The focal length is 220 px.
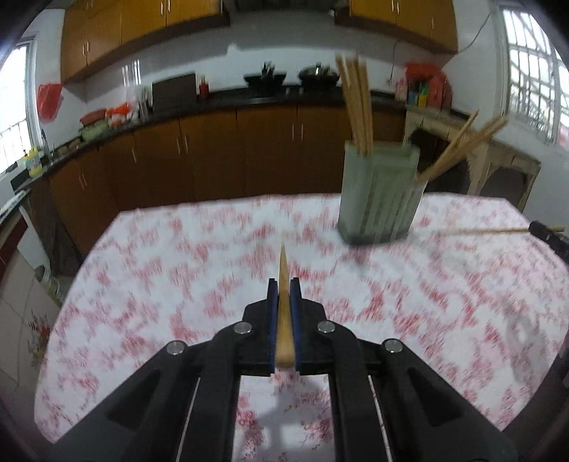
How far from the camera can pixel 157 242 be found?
34.0 centimetres

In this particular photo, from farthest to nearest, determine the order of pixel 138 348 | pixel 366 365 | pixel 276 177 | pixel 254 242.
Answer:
pixel 276 177
pixel 254 242
pixel 138 348
pixel 366 365

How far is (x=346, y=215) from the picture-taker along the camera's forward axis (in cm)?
32.1

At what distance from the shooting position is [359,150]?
23.8cm

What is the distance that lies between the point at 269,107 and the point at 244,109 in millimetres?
154

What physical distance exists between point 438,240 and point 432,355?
0.757 feet

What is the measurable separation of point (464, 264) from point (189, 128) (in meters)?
1.486

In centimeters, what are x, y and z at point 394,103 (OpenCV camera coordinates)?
(86.0, -100.3, 132.9)

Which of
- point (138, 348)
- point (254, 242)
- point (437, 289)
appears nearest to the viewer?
point (138, 348)

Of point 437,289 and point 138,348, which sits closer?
point 138,348

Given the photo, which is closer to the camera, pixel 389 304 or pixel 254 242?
pixel 389 304

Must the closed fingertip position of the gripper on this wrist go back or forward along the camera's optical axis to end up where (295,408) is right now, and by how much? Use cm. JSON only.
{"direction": "forward", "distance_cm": 2.2}

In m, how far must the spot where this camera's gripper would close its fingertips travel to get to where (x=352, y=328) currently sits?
0.139

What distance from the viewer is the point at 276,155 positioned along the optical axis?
4.569ft

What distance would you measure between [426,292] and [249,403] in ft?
0.848

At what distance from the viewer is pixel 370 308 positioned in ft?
0.786

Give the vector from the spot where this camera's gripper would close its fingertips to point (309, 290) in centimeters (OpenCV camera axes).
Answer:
(3.3, 3.8, 13.4)

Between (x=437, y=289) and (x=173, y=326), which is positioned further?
(x=437, y=289)

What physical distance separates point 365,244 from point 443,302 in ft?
0.502

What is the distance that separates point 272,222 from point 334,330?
1.009 ft

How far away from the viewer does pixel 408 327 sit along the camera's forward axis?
212mm

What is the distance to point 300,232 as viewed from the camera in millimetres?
356

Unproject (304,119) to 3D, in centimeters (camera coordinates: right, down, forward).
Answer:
(12.9, -71.1, 125.3)

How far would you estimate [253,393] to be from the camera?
0.541 feet

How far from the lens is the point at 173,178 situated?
4.586 feet

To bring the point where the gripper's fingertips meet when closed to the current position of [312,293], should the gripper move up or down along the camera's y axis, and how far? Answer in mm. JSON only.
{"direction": "down", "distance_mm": 41}

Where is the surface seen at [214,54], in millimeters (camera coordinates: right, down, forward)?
(-579, -1476, 1303)
